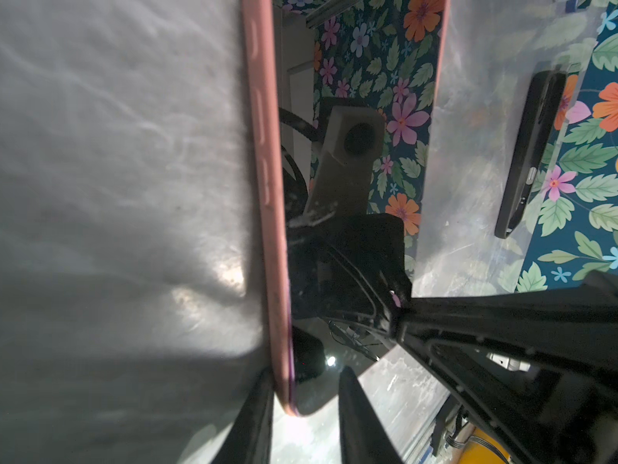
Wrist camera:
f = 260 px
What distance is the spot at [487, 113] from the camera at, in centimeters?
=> 17.7
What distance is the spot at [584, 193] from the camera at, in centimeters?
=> 48.7
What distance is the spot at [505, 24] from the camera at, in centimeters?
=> 15.7
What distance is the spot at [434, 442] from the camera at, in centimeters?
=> 32.2
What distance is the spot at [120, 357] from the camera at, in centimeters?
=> 6.0
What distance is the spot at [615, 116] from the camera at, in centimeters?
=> 44.4
